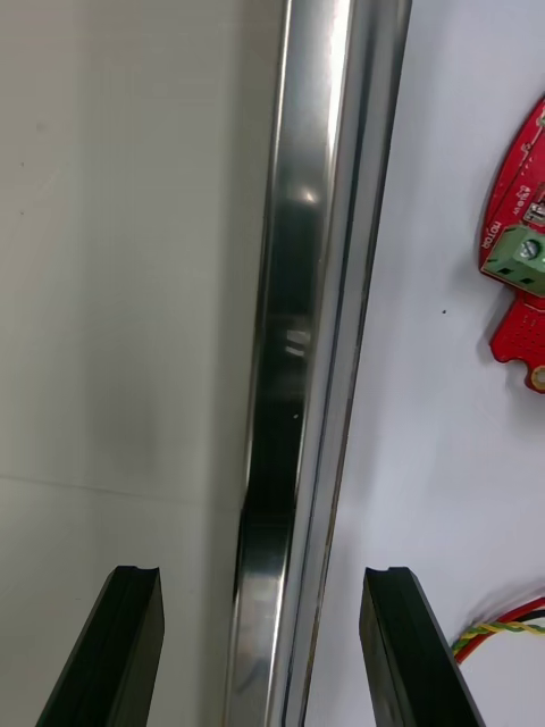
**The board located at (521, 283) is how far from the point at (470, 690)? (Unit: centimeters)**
Approx. 12.5 cm

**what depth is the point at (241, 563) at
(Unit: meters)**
Approx. 0.093 m

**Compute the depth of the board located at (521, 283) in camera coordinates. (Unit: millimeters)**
Approx. 95 mm

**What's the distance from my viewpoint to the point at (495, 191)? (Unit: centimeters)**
Approx. 9.5 cm

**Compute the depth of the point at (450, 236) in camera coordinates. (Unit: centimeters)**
Approx. 10.0 cm

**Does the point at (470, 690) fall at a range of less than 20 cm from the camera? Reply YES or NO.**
YES

